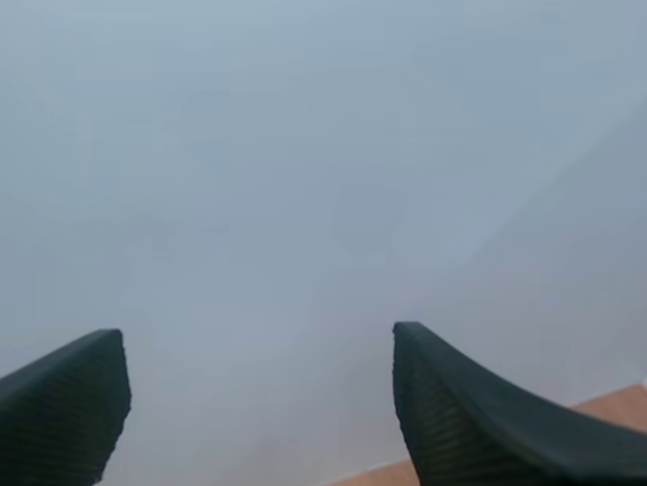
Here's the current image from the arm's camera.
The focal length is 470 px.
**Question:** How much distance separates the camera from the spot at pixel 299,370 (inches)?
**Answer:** 14.9 in

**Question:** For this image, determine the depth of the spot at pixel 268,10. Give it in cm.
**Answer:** 23.4 cm

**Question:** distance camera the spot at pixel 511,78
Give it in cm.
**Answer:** 29.5 cm

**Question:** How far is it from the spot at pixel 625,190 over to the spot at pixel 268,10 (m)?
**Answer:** 0.315 m

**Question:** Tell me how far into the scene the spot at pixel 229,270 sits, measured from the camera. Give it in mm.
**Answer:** 309 mm

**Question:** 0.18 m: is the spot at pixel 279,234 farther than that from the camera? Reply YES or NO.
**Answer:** YES

